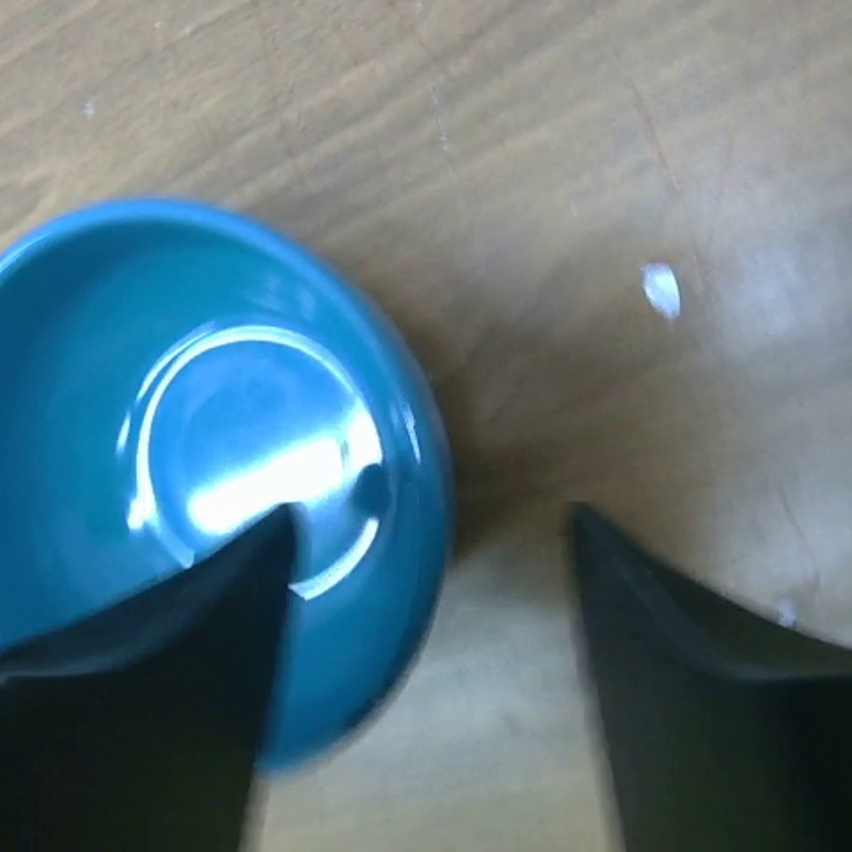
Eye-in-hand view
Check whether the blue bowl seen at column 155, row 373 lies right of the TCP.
No
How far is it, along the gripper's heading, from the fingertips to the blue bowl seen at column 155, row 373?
3.8cm
